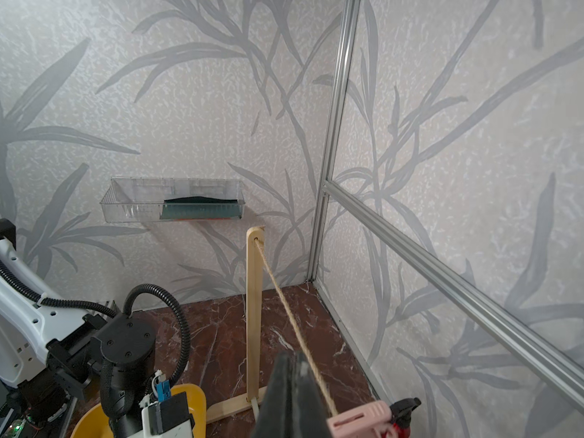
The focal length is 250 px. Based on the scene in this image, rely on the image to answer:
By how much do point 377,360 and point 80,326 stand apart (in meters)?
0.694

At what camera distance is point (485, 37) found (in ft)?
1.304

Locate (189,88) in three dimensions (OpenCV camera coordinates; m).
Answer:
(-0.271, -0.320, 0.644)

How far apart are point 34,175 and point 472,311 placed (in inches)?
39.58

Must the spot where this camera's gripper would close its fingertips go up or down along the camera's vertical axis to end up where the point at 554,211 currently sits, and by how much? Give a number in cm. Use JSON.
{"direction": "up", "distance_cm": 6.1}

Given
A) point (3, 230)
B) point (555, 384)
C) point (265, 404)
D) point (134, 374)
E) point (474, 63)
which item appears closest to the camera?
point (265, 404)

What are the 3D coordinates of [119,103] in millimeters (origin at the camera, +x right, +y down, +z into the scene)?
(-431, -269, 611)

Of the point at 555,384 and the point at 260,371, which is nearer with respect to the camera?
the point at 555,384

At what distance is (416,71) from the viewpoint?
520mm

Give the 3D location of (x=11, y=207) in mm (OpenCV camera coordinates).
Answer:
(-729, -28, 626)

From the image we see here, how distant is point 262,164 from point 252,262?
456 mm

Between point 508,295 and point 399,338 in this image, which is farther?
point 399,338

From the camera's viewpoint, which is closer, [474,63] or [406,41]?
[474,63]

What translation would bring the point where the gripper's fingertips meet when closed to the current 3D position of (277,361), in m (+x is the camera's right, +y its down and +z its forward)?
(-0.004, -0.005, -0.010)

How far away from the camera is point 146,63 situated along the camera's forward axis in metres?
0.594

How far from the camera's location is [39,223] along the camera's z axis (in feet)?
2.174

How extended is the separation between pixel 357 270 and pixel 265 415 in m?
0.740

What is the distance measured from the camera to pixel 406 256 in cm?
54.1

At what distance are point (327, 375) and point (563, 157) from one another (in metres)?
0.649

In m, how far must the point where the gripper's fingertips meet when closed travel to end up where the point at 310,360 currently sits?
0.418

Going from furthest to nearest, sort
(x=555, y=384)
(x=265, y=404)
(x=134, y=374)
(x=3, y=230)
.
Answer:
(x=3, y=230) → (x=555, y=384) → (x=134, y=374) → (x=265, y=404)

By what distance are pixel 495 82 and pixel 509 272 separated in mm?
278

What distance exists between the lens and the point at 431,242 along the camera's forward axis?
0.516 meters

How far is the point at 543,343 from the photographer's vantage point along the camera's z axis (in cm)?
34.1

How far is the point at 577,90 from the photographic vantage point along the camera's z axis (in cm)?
30.9

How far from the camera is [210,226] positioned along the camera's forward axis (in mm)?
830

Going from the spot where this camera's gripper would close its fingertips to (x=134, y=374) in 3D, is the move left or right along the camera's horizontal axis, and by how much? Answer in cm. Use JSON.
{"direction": "left", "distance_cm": 18.8}
